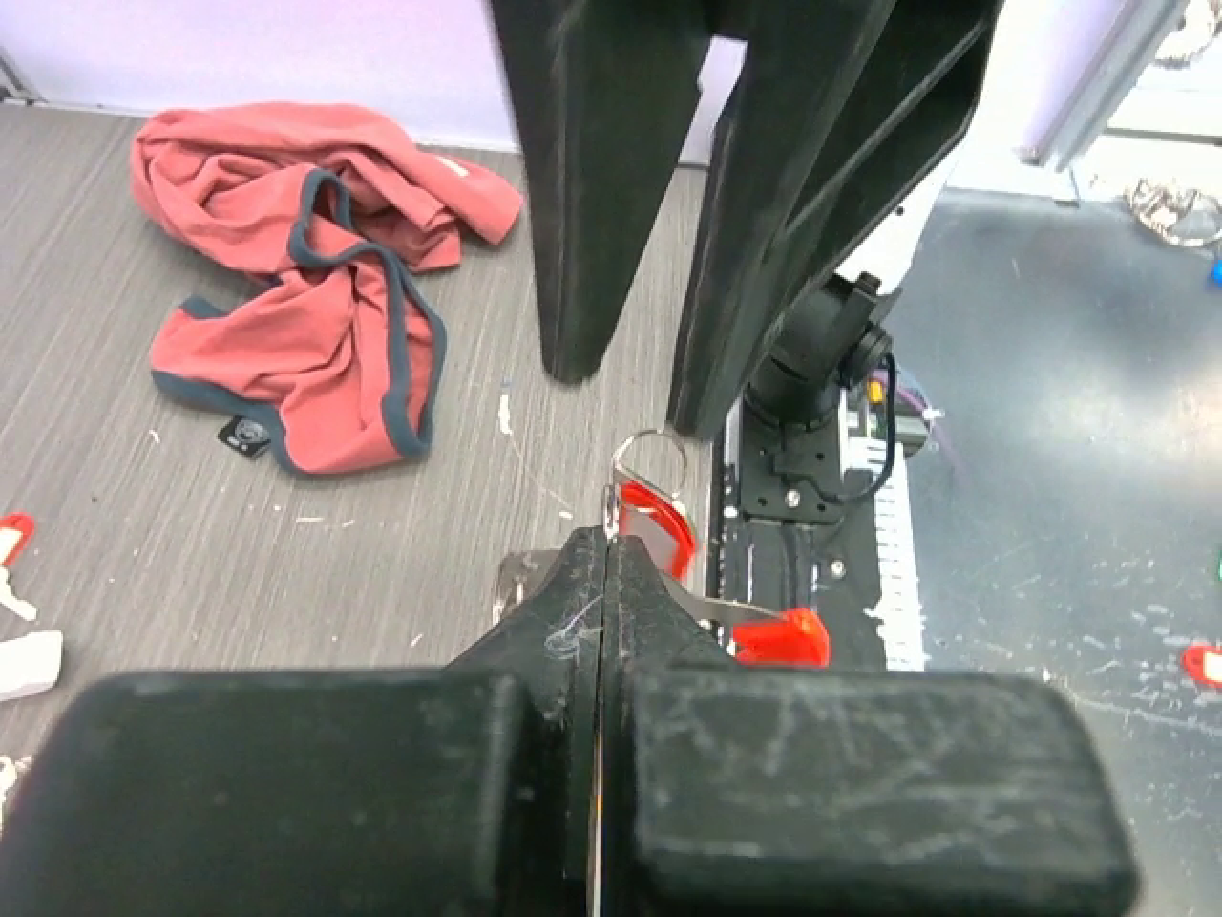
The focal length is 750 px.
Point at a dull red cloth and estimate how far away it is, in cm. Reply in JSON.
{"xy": [333, 352], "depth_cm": 53.1}
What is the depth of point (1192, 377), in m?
0.570
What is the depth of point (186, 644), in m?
0.453
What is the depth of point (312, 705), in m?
0.034
